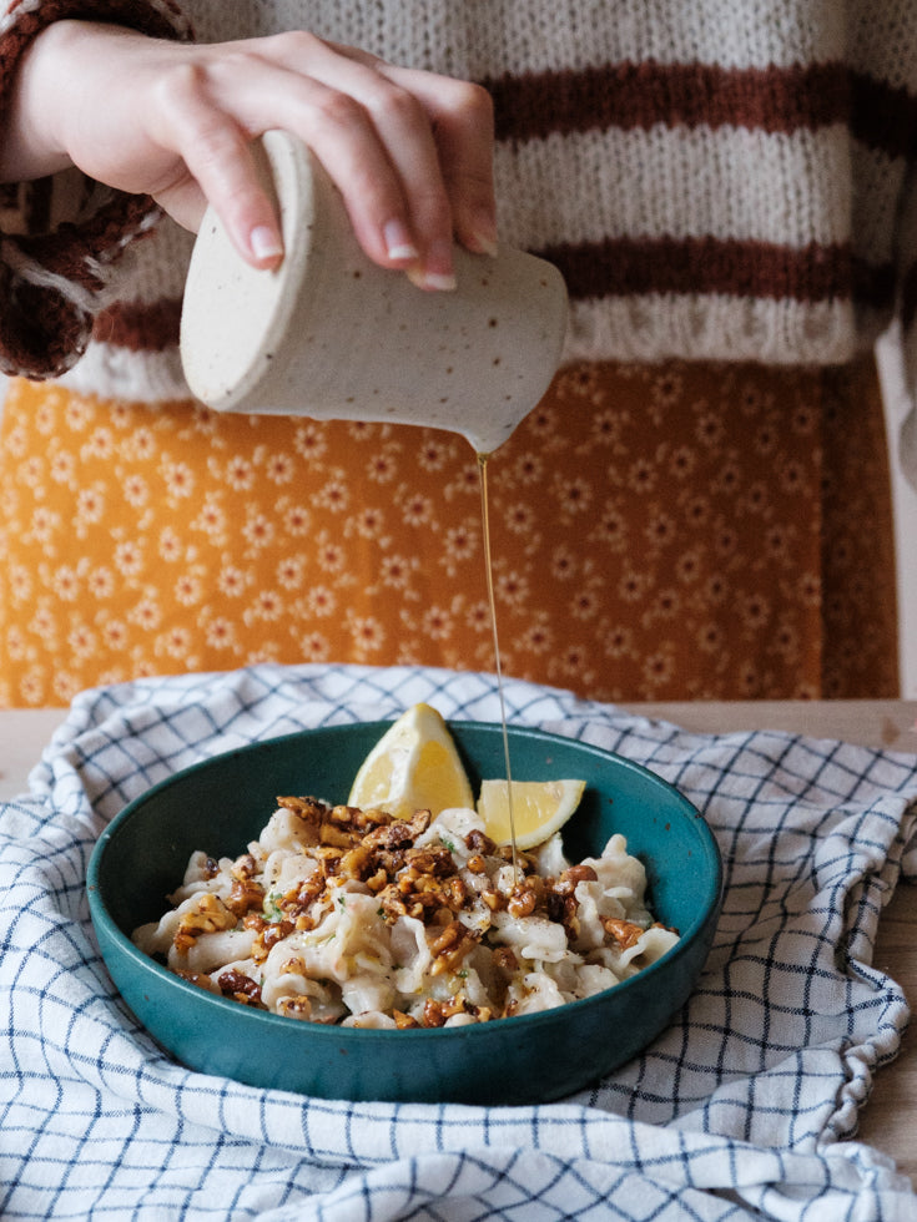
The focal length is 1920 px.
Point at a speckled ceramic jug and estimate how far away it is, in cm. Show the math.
Location: (364, 323)
Endpoints: (189, 286), (555, 364)
Size in the image = √((555 - 189)² + (364 - 286)²) = 374 px
Real size ≈ 10.7 cm
Distance = focal length · real size / size in the image = 1920 · 10.7 / 374 = 54.9 cm
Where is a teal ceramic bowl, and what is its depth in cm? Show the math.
Location: (403, 1056)
Endpoints: (94, 917), (713, 932)
Size in the image = √((713 - 94)² + (932 - 917)²) = 619 px
Real size ≈ 19.0 cm
Distance = focal length · real size / size in the image = 1920 · 19.0 / 619 = 58.9 cm
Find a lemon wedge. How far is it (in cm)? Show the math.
Location: (413, 768)
Endpoints: (352, 806), (454, 743)
Size in the image = √((454 - 352)² + (806 - 743)²) = 120 px
Real size ≈ 4.4 cm
Distance = focal length · real size / size in the image = 1920 · 4.4 / 120 = 70.4 cm
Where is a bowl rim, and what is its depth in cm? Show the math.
Location: (411, 1033)
Endpoints: (91, 908), (720, 888)
Size in the image = √((720 - 91)² + (908 - 888)²) = 629 px
Real size ≈ 19.1 cm
Distance = focal length · real size / size in the image = 1920 · 19.1 / 629 = 58.3 cm
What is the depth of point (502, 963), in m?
0.61
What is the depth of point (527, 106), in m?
0.85
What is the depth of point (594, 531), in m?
0.95
